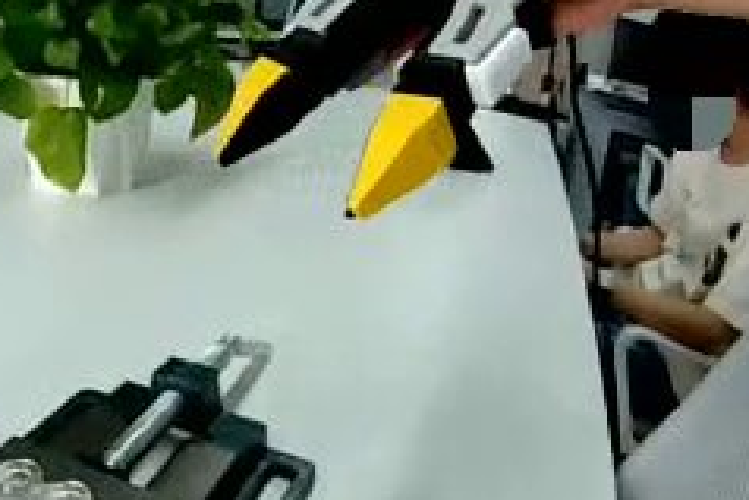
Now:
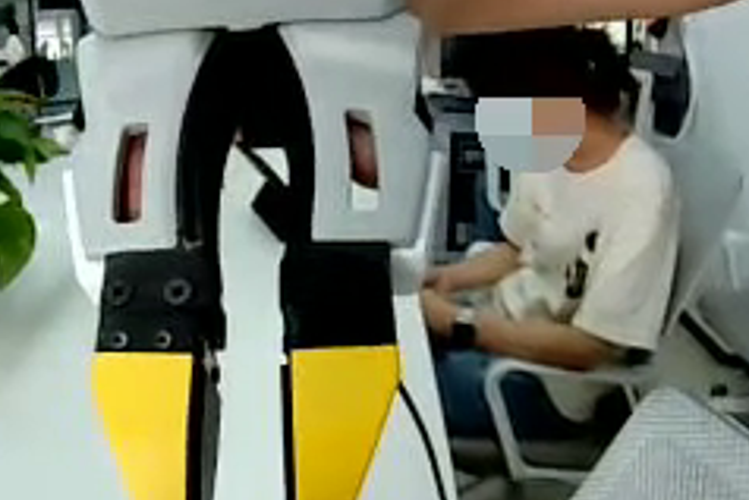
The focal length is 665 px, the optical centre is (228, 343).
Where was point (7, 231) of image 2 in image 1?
[212, 82]
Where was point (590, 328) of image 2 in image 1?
[719, 311]
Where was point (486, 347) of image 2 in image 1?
[619, 311]
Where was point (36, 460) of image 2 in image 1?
[211, 275]
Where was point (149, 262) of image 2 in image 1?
moved
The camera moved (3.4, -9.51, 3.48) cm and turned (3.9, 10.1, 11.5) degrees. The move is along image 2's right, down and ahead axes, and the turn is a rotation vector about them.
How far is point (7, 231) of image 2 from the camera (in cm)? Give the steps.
Same point in image 1: (212, 82)
Lens distortion: too large to triangulate
Depth by eye ≈ 63.1 cm
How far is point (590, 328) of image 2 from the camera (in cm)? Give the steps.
Same point in image 1: (719, 311)
Lens distortion: too large to triangulate
Depth by eye ≈ 89.9 cm
